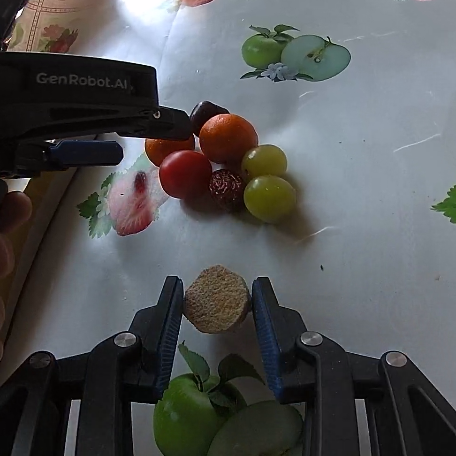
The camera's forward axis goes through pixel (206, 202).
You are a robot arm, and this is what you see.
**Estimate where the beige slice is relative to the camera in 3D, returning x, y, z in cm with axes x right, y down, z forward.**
(0.1, 3.7, 11.5)

